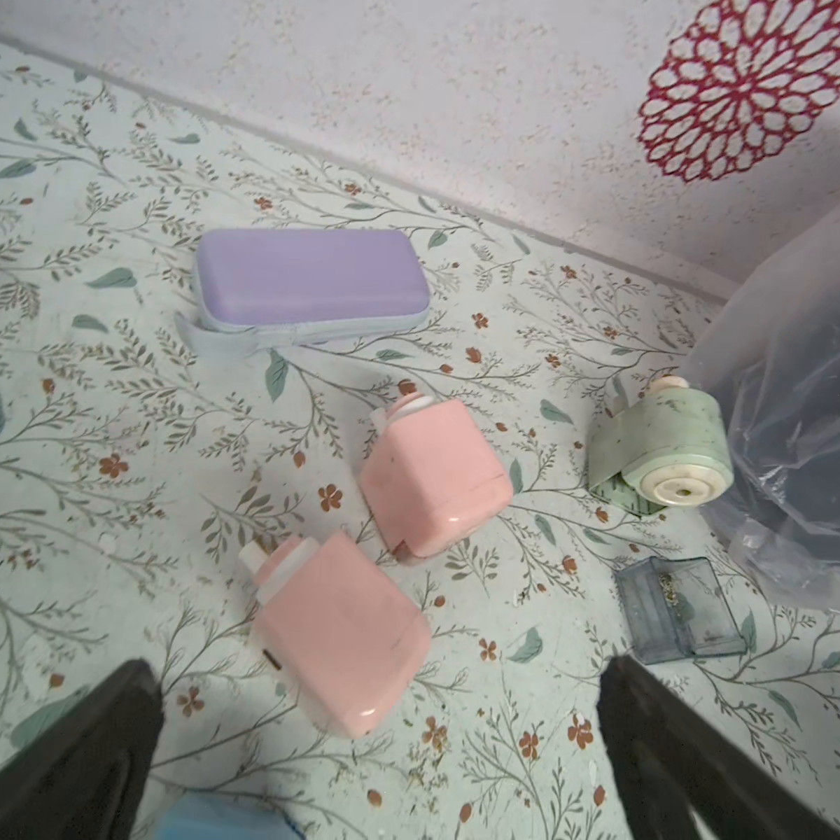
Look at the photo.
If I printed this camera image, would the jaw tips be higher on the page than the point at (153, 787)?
Yes.
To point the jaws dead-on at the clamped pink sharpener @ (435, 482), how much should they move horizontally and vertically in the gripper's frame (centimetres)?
Move 2 cm to the right and 5 cm down.
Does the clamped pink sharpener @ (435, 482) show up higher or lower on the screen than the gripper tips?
In the camera image, the clamped pink sharpener @ (435, 482) appears higher than the gripper tips.
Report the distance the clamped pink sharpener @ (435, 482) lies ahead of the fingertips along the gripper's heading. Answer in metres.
Close to 0.13 m.
